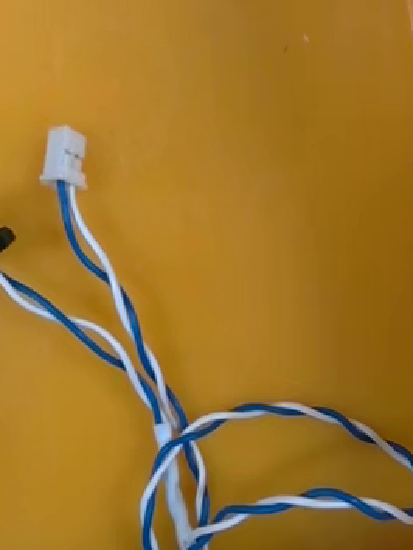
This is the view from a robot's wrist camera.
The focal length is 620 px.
How far does the surface at <387, 317> lie from the point of view of this shot? Reply in plain English. Answer: The surface at <387, 317> has a depth from the camera of 10.3 centimeters.
Can you tell how far the surface at <70, 292> is from the camera? Reply in plain English. Answer: From the lens, the surface at <70, 292> is about 9.6 centimeters away.
I need the actual distance from the surface at <387, 317> to the surface at <30, 547>, not the on-screen one. Reply in plain English. Answer: In the real scene, the surface at <387, 317> and the surface at <30, 547> are separated by 7.1 centimeters, point to point.
